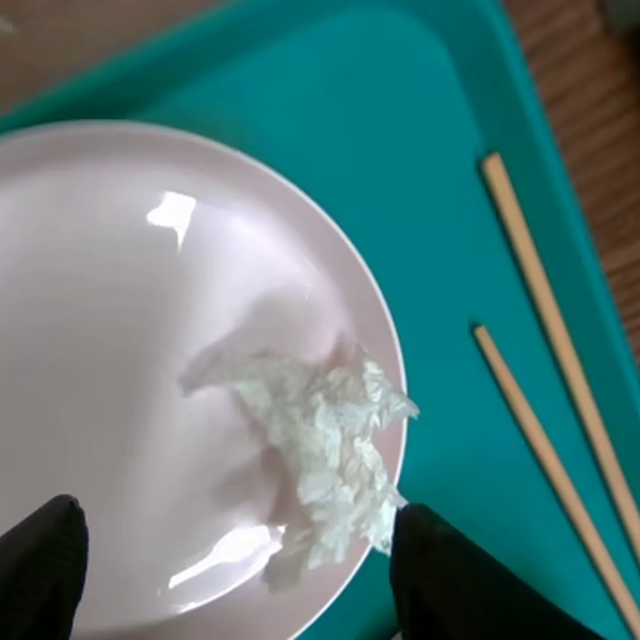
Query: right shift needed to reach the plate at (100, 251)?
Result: Nope.
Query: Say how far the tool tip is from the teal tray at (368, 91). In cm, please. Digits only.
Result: 15.8
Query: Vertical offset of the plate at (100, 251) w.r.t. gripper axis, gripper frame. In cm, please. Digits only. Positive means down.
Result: -1.1
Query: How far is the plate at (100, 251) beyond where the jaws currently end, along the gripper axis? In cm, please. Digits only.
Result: 10.5
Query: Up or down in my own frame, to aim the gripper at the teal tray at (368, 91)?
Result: up
